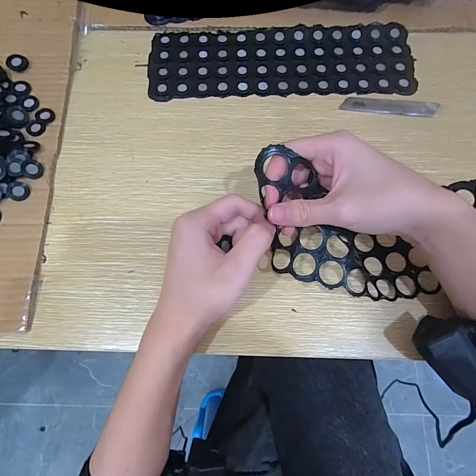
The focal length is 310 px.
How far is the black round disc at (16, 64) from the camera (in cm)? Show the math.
Opposite edges: (5, 63), (29, 63)
Actual size ≈ 2.6 cm
Size in pixels = 29 - 5 = 24 px
Distance from the camera = focal length · actual size / size in pixels = 310 · 2.6 / 24 = 33.6 cm
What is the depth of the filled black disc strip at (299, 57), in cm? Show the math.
Opposite edges: (147, 64), (413, 59)
Actual size ≈ 30.5 cm
Size in pixels = √((413 - 147)² + (64 - 59)²) = 266 px
Distance from the camera = focal length · actual size / size in pixels = 310 · 30.5 / 266 = 35.5 cm
